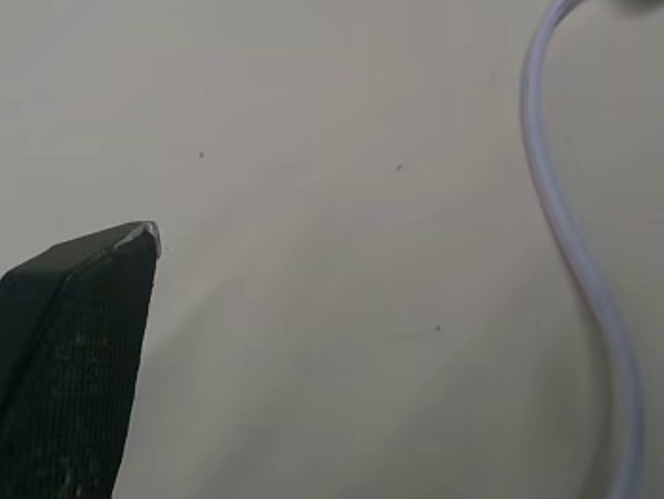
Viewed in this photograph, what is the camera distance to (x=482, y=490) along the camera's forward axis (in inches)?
4.86

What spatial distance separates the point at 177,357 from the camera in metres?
0.14

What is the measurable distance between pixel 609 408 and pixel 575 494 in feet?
0.05

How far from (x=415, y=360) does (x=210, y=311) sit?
0.129ft

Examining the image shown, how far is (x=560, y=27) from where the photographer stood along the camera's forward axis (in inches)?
6.97

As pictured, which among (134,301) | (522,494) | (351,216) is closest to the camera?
(134,301)

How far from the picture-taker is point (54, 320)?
0.235 ft

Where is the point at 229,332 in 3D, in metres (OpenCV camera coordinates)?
(-0.019, 0.015, 0.142)

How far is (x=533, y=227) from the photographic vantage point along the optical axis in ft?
0.49

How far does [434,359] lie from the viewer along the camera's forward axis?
0.14 m

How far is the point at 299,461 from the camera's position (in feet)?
0.42

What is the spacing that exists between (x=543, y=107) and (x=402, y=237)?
4.6 centimetres

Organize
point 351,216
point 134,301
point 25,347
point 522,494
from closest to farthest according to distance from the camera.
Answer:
point 25,347 < point 134,301 < point 522,494 < point 351,216

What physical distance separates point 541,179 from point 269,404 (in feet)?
0.23

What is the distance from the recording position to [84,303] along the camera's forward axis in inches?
3.09

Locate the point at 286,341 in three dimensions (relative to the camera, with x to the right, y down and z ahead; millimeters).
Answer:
(-8, 17, 141)

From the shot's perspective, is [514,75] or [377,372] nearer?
[377,372]

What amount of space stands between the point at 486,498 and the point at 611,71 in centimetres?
10.1

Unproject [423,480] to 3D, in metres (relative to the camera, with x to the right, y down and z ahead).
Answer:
(0.015, 0.037, 0.125)

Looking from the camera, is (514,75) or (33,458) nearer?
(33,458)

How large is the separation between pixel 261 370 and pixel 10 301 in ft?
0.23

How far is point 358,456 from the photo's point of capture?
0.13 m

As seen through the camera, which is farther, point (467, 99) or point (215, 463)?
point (467, 99)
